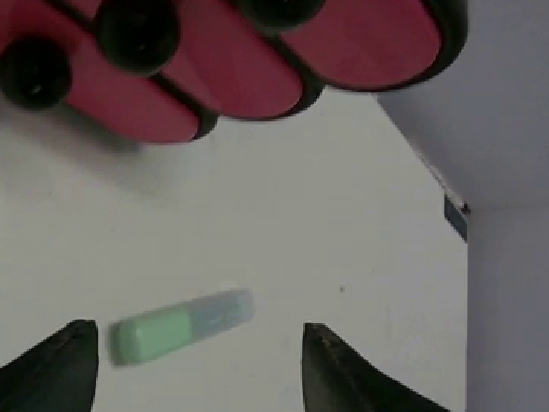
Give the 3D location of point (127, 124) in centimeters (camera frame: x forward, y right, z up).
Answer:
(29.9, -7.4, 4.1)

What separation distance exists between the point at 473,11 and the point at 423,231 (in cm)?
26.7

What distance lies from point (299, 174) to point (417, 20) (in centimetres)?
28.0

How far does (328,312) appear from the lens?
50.7 cm

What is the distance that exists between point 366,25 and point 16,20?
0.435ft

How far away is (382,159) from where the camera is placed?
2.134 ft

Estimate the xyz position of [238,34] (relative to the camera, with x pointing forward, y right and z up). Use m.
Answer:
(0.230, -0.014, 0.063)

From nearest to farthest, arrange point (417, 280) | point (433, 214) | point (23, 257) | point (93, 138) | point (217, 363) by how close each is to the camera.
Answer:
point (23, 257) < point (93, 138) < point (217, 363) < point (417, 280) < point (433, 214)

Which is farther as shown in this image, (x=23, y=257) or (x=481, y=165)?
(x=481, y=165)

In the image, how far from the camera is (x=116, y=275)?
0.312 m

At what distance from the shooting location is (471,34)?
58.8cm

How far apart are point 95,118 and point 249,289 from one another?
16.8 cm

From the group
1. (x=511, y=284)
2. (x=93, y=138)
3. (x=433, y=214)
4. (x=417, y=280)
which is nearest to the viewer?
(x=93, y=138)

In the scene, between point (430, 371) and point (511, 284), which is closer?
point (430, 371)

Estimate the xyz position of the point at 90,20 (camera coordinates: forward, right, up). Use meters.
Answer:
(0.228, -0.069, 0.070)

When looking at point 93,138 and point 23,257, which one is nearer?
point 23,257

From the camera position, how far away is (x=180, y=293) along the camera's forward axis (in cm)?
35.2

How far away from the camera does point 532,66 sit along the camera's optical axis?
0.619 meters

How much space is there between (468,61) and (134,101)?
44.0cm

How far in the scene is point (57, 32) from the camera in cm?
23.5

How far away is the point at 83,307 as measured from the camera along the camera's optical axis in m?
0.289

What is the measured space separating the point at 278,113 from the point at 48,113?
112mm

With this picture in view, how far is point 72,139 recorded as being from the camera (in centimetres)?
29.9
